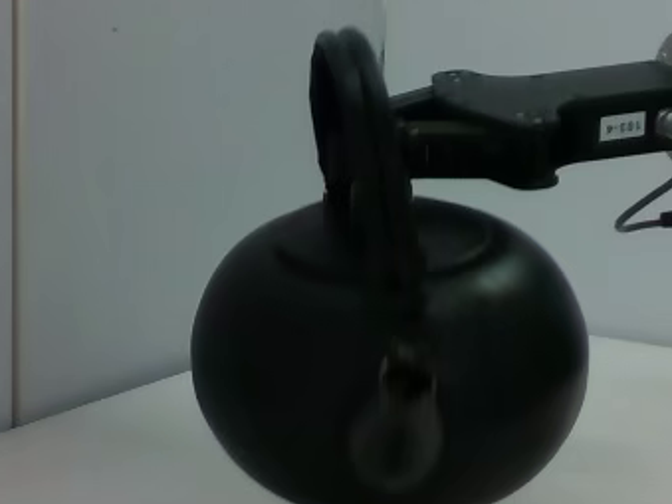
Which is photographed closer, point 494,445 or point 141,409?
point 494,445

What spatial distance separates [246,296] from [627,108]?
14.9 cm

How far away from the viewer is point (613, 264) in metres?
0.892

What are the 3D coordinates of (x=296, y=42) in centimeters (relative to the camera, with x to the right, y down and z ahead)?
(-2.7, -14.3, 82.4)

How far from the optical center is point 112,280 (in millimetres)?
684

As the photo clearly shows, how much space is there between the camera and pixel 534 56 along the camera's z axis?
893mm

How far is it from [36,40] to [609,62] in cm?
43.2

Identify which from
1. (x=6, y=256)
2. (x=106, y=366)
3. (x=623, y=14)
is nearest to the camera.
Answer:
(x=6, y=256)

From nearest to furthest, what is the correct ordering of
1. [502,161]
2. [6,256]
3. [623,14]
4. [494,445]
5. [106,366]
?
[494,445]
[502,161]
[6,256]
[106,366]
[623,14]

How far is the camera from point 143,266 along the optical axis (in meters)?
0.708

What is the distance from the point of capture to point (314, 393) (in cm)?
35.0

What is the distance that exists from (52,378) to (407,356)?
355mm

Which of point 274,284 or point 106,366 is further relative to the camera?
point 106,366

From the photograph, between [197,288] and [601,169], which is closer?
[197,288]

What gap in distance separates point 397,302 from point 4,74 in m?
0.318

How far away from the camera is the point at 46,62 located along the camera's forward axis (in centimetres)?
61.4

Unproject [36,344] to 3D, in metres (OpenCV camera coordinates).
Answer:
(-0.160, 0.049, 0.636)

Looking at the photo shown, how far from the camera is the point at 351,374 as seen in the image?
13.66 inches

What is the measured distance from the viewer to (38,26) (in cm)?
60.6

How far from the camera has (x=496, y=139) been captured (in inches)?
16.14

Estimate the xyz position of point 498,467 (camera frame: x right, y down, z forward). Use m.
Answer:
(0.048, 0.064, 0.362)

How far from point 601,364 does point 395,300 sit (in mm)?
495

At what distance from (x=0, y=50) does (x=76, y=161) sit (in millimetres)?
81
